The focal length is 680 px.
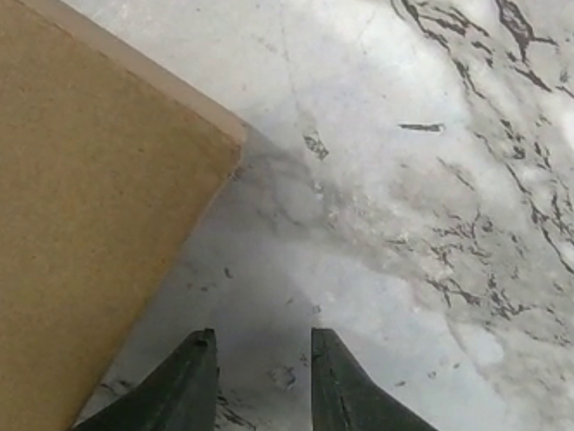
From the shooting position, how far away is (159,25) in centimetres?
14.1

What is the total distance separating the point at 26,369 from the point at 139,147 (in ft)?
0.159

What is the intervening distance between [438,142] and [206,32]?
54 mm

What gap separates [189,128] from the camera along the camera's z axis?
0.413 feet

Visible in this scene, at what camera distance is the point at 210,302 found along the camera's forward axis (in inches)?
5.94

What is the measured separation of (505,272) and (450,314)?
16 millimetres

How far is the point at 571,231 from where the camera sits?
15.3cm

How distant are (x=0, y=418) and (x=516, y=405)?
0.115 meters

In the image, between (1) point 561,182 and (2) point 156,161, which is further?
(1) point 561,182

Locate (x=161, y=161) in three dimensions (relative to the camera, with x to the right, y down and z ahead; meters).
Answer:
(-0.023, -0.010, 0.125)

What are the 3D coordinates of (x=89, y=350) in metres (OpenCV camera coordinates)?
(-0.038, 0.026, 0.130)

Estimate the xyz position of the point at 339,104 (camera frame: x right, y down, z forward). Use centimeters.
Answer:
(1.1, -2.3, 14.6)

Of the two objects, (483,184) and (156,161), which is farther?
(483,184)

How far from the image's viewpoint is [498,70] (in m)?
0.146

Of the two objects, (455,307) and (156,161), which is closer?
(156,161)

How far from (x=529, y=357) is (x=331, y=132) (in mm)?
71

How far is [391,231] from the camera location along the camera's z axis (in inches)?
5.93

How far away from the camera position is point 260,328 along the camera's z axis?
0.500ft

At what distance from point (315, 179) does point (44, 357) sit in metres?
0.066

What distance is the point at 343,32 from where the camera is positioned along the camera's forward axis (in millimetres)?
143

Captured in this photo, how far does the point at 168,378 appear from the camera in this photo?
0.357 feet
